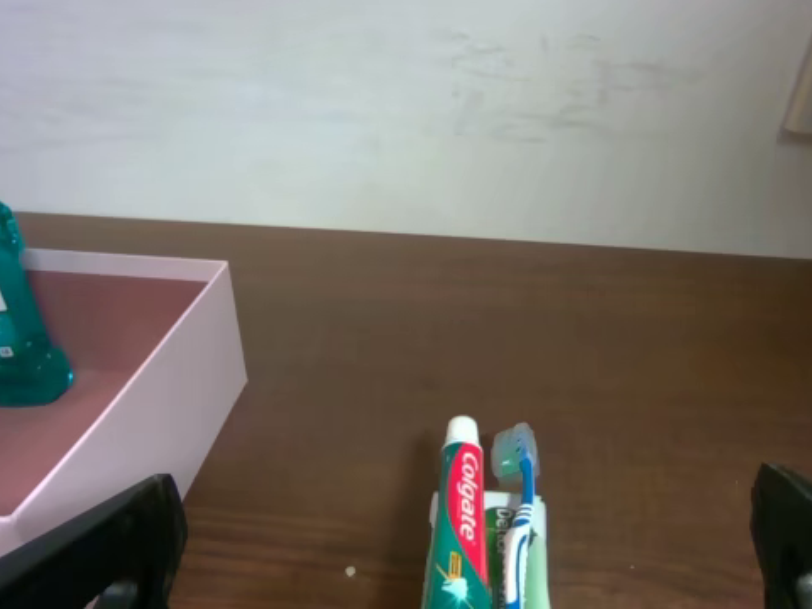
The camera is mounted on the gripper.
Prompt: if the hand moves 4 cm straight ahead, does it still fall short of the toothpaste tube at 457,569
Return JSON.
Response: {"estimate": true}

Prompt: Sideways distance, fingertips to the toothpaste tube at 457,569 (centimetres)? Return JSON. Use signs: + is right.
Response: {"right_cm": 0.4}

